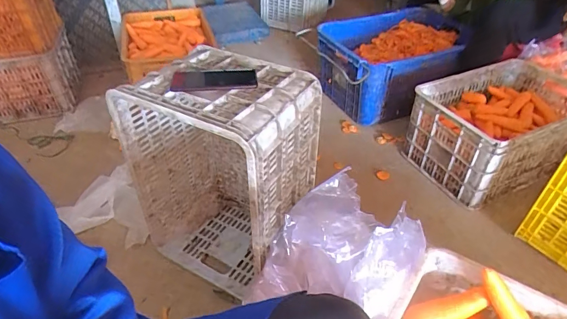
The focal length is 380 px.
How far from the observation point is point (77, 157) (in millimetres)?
1446

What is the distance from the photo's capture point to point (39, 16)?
152.9 centimetres

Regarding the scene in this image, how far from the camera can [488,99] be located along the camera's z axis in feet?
4.15

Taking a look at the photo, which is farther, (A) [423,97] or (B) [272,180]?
(A) [423,97]

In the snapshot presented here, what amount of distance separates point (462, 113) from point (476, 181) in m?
0.28

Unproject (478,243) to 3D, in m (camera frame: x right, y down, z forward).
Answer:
(0.530, 0.228, 1.033)

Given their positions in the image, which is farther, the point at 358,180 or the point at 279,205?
the point at 358,180

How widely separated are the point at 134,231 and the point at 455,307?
0.87m

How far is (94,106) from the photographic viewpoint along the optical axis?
1543 mm

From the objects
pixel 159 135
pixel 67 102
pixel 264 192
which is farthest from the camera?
pixel 67 102

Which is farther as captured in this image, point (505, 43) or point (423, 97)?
point (505, 43)

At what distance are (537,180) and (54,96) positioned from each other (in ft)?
5.84

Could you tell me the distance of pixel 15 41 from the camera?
1411 millimetres

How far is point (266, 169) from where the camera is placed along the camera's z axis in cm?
69.2

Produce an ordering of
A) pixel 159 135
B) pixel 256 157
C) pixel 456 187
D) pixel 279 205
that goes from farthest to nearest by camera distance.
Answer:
pixel 456 187
pixel 159 135
pixel 279 205
pixel 256 157

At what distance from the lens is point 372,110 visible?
138.5cm

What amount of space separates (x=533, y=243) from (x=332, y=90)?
800 mm

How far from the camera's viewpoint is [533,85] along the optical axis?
1.34 m

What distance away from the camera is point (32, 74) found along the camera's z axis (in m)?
1.46

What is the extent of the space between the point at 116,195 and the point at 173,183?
0.33 meters

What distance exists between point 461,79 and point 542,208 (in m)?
0.45

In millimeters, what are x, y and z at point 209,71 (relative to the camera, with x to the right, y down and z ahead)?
(-152, -181, 784)

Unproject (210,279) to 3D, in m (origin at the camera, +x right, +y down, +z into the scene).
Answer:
(-0.185, 0.303, 0.964)
